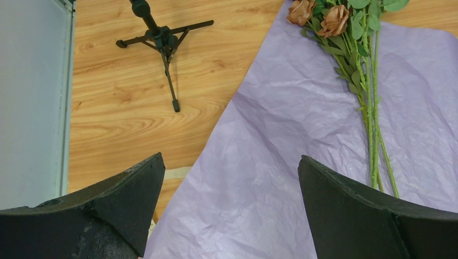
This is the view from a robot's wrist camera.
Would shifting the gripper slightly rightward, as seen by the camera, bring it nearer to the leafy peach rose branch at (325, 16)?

yes

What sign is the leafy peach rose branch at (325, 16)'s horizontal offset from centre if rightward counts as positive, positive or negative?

positive

